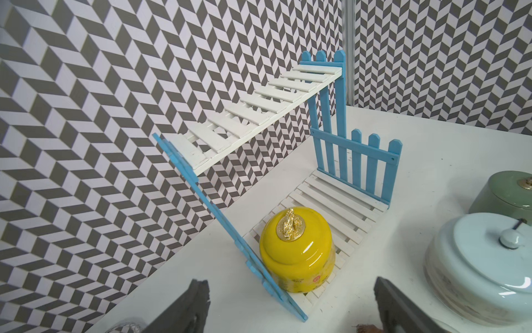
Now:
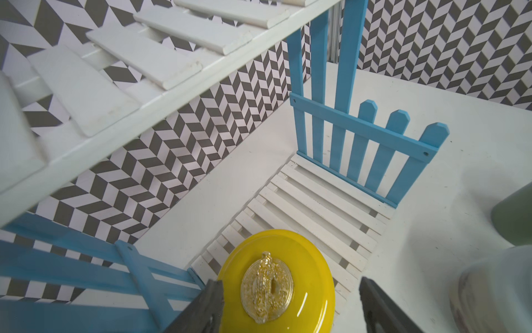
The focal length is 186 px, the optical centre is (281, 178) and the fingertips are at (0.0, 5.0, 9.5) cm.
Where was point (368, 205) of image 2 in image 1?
[367, 203]
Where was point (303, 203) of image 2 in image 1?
[319, 201]
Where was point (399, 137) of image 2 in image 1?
[376, 150]
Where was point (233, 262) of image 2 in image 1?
[272, 220]
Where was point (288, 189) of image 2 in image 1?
[310, 192]
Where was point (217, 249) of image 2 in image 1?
[260, 229]
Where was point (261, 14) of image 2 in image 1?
[290, 97]
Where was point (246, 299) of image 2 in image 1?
[279, 231]
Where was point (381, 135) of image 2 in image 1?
[366, 150]
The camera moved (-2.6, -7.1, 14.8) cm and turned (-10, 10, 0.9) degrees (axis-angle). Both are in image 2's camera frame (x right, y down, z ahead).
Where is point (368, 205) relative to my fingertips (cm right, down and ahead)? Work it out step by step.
Same point in image 1: (367, 203)
Lens distortion: small
With the camera's turn undone = (367, 203) rotated by (10, -10, -0.9) degrees = (330, 169)
Disparity in x = 330 - 368 = -38 px
Pixels from centre = 330 - 281 = 49 px
Depth = (focal length * move right - pixels from centre * move ahead) / disparity = (186 * (-2.6) - 49 * 14.8) / (-38) = (-483.6 - 725.2) / (-38) = -1208.8 / (-38) = 31.8 cm
Right of the camera ~ 14.7 cm
Down from the camera ~ 4.2 cm
From the fingertips = (right, down, depth) - fingertips = (14.7, 4.2, 31.8) - (0.0, 5.0, 9.5) = (14.7, -0.8, 22.3) cm
Would the fingertips close on that exact spot? no
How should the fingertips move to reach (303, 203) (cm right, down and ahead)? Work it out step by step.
Same point in image 1: (319, 201)
Lens distortion: small
With the camera's turn undone = (319, 201) rotated by (10, -10, -0.9) degrees = (286, 168)
Disparity in y = 168 - 203 = -35 px
Pixels from centre = 168 - 178 = -10 px
Depth = (focal length * move down - pixels from centre * move ahead) / disparity = (186 * (-7.1) - (-10) * 14.8) / (-35) = (-1320.6 - (-148)) / (-35) = -1172.6 / (-35) = 33.5 cm
Right of the camera ~ 3.8 cm
Down from the camera ~ 4.1 cm
From the fingertips = (right, down, depth) - fingertips = (3.8, 4.1, 33.5) - (0.0, 5.0, 9.5) = (3.8, -0.9, 24.0) cm
Would the fingertips close on that exact spot? no
